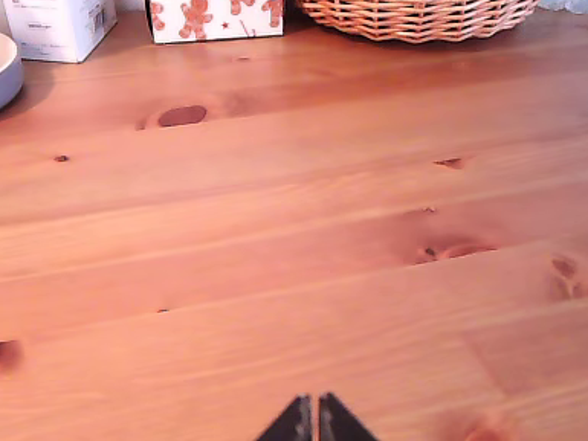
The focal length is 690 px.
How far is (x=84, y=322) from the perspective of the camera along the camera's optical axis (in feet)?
1.029

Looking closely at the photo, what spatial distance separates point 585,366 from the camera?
287 mm

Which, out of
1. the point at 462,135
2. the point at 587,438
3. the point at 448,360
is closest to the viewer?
the point at 587,438

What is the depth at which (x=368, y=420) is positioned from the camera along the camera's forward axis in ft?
0.879

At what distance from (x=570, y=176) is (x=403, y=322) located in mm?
156

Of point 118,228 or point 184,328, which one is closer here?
point 184,328

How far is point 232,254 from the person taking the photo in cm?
34.9

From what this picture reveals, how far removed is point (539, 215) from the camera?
0.369m

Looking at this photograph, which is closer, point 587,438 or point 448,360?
point 587,438

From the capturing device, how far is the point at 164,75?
0.510 m

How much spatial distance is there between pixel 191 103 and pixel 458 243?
0.218 meters

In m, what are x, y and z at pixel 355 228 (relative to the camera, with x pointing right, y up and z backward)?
(0.032, -0.004, -0.364)

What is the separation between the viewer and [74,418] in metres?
0.271

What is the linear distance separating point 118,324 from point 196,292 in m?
0.039

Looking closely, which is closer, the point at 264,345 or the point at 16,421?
the point at 16,421

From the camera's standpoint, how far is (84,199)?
390 mm

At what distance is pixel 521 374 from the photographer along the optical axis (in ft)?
0.935

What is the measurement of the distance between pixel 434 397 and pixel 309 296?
77 millimetres

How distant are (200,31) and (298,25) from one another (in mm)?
82

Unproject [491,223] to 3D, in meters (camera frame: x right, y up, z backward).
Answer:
(0.104, -0.002, -0.366)

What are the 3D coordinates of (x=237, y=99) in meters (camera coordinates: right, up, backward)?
(-0.039, 0.082, -0.478)

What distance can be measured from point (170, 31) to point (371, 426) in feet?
1.243

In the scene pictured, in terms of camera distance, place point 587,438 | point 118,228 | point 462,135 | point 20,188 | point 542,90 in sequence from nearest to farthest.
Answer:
point 587,438
point 118,228
point 20,188
point 462,135
point 542,90
